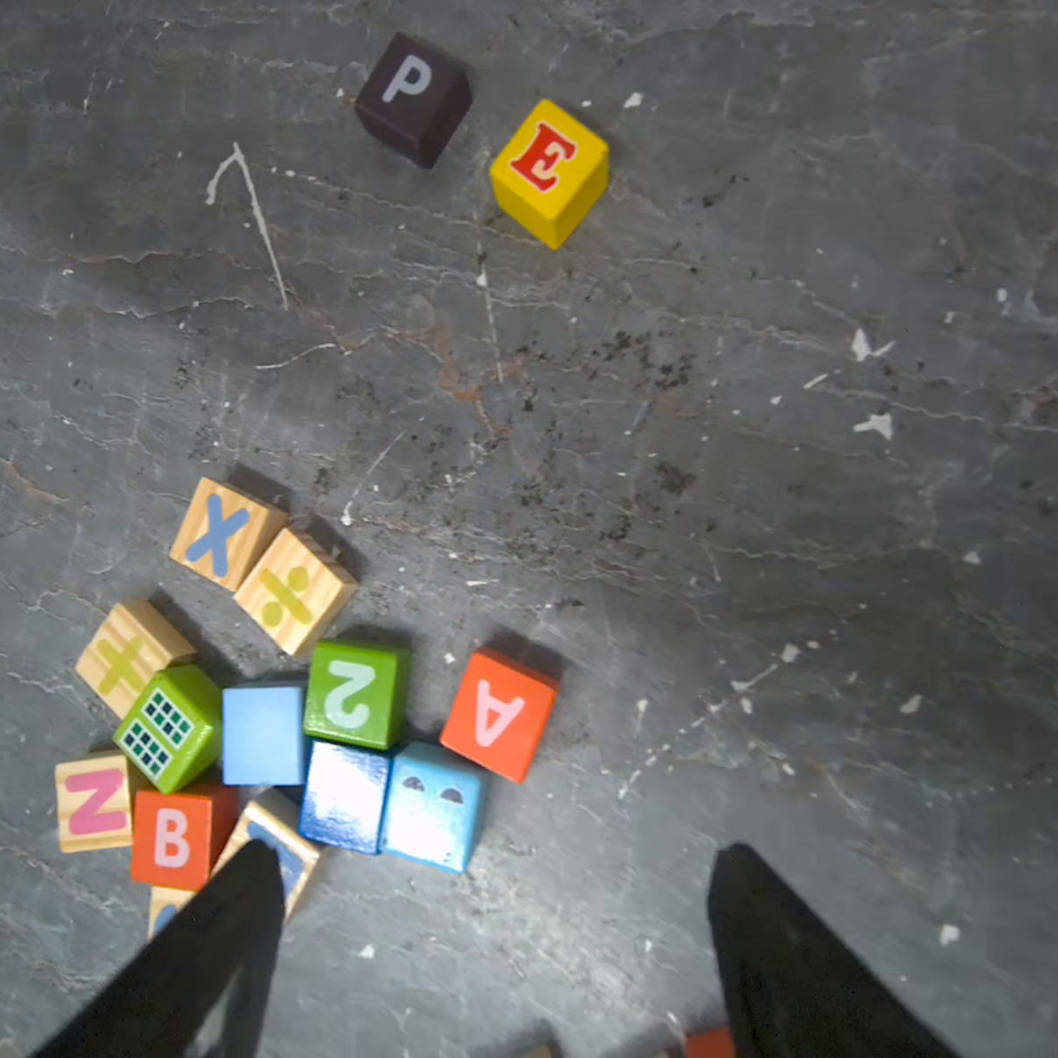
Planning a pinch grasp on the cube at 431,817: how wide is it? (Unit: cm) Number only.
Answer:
3
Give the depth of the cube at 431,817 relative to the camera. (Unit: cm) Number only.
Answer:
19
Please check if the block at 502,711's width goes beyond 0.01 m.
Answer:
Yep.
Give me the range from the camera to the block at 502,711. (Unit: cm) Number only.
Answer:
19
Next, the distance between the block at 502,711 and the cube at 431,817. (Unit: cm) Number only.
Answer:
4
